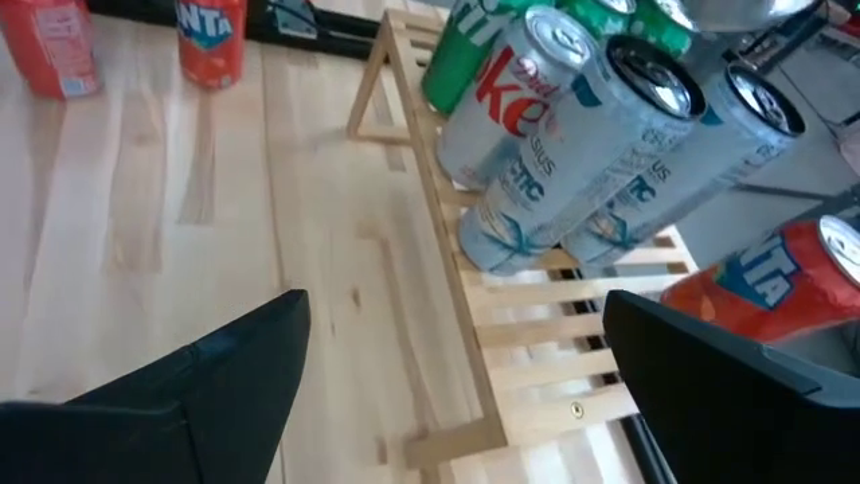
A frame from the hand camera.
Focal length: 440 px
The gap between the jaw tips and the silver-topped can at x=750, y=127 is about 21 cm.
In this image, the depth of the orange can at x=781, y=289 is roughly 26 cm.
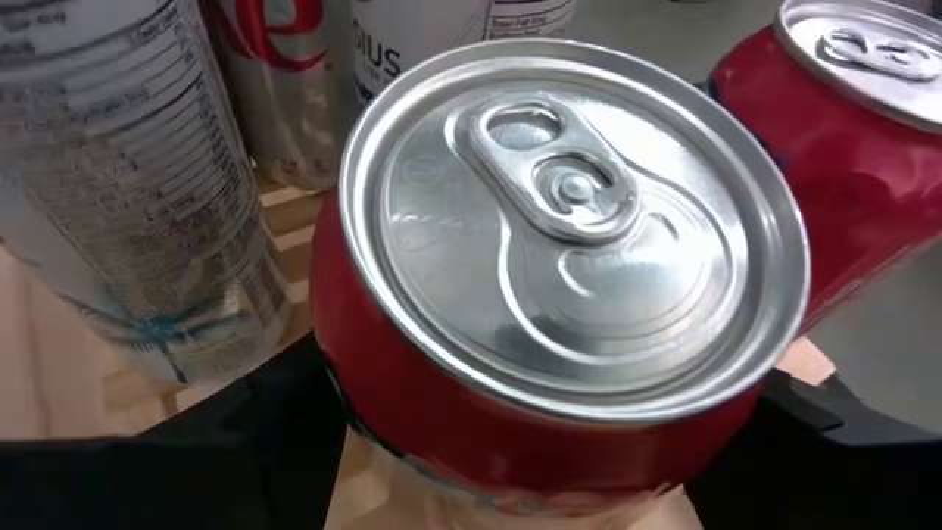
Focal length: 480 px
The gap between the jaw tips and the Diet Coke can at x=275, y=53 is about 12 cm.
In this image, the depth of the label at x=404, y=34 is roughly 11 cm.
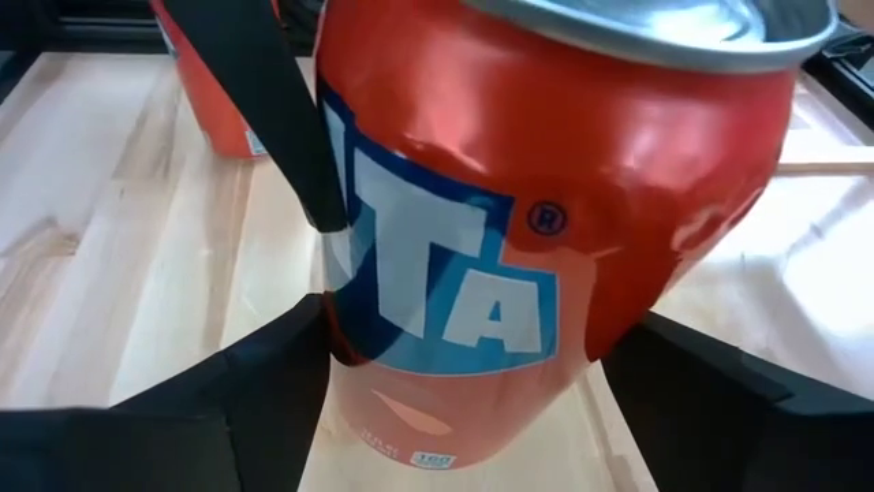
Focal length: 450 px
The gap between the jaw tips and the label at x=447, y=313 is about 4 cm.
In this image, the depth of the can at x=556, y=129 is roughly 5 cm.
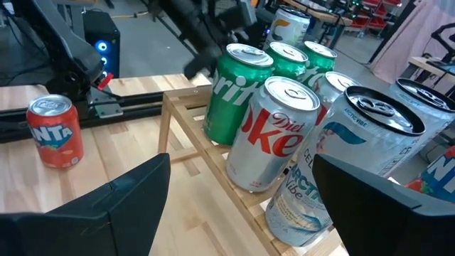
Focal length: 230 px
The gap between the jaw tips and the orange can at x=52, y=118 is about 35 cm.
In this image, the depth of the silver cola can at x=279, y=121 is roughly 20 cm.
